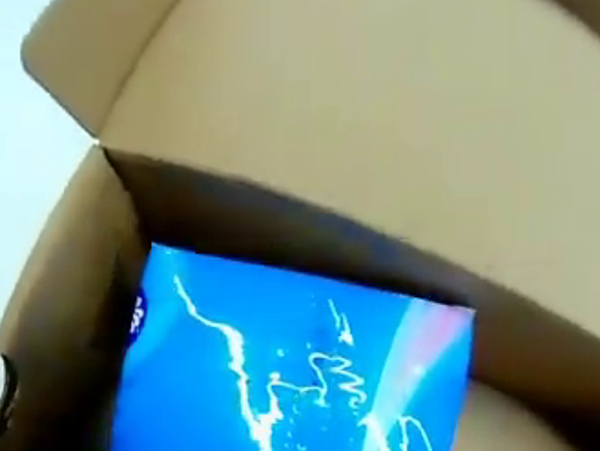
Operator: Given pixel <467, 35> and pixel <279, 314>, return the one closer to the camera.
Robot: pixel <279, 314>
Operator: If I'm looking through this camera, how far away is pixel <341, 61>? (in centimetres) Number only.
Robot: 10.5
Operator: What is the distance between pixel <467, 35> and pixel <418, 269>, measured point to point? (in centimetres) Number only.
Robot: 8.4
